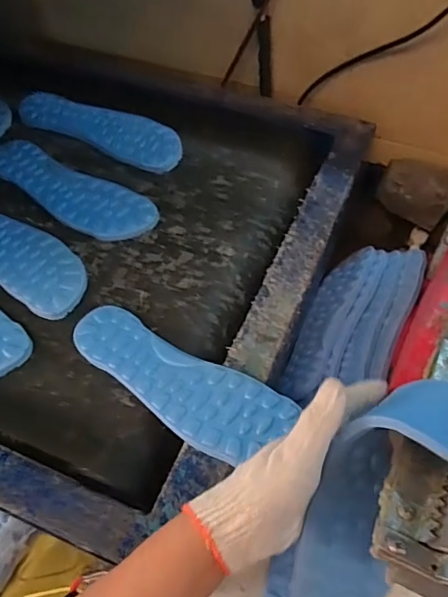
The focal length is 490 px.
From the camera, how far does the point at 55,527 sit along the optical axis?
36.8 centimetres

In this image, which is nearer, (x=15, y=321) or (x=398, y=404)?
(x=398, y=404)

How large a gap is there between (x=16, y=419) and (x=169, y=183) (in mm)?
333

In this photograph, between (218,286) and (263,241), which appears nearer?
(218,286)

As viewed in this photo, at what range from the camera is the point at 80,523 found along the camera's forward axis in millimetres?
370

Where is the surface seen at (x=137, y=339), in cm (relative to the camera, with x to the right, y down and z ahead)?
(-8.4, 4.2, 47.1)

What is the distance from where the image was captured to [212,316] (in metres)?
0.507

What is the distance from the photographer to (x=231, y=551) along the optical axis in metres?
0.290

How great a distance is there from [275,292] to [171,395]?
15.3 centimetres

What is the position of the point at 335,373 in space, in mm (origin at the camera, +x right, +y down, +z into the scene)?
(121, 83, 531)

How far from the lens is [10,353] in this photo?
46.7 cm

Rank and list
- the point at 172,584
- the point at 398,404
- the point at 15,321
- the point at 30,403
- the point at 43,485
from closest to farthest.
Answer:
the point at 172,584
the point at 398,404
the point at 43,485
the point at 30,403
the point at 15,321

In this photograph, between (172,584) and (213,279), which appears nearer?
(172,584)

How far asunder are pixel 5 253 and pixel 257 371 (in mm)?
309

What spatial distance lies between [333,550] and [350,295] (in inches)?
12.72

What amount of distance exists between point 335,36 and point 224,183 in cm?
22.1

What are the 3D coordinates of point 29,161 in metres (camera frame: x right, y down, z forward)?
(-0.242, -0.167, 0.636)

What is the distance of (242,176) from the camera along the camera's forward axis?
24.57 inches

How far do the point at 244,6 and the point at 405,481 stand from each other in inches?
22.82

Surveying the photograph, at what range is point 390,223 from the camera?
2.376 ft

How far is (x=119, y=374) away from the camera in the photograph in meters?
0.454

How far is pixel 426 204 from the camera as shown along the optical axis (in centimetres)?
65.1

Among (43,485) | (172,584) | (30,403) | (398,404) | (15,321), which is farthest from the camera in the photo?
(15,321)
